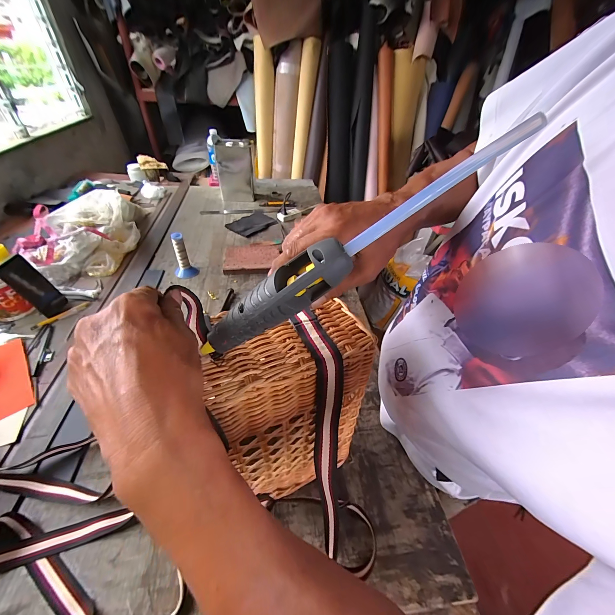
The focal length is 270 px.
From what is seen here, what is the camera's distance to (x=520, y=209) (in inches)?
9.06

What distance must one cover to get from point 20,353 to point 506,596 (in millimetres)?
1627

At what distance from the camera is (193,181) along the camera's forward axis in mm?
1501

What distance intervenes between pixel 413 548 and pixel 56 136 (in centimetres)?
224.9

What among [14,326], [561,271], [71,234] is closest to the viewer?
[561,271]

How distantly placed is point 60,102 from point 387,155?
2193 millimetres

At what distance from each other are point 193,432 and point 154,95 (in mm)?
2594

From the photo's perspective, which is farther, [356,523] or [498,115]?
[356,523]

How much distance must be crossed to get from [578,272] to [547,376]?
0.231 feet

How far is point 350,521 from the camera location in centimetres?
41.4

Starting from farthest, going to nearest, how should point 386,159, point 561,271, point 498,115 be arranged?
point 386,159, point 498,115, point 561,271

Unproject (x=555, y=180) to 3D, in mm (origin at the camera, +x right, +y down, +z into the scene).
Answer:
(186, -96, 206)

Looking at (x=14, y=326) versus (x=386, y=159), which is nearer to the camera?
(x=14, y=326)

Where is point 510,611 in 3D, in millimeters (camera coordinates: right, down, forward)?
(669, 1001, 905)

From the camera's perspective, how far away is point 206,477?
0.441 feet

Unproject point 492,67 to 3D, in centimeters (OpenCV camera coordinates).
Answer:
(127.5, -165.1, 188.9)

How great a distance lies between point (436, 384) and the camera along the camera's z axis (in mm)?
286

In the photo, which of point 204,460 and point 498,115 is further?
point 498,115

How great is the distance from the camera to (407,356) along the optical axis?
1.128 feet

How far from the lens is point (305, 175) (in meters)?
2.045

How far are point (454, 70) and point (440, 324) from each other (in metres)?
2.635

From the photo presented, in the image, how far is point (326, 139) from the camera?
6.510 ft

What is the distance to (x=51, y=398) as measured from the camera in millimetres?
545
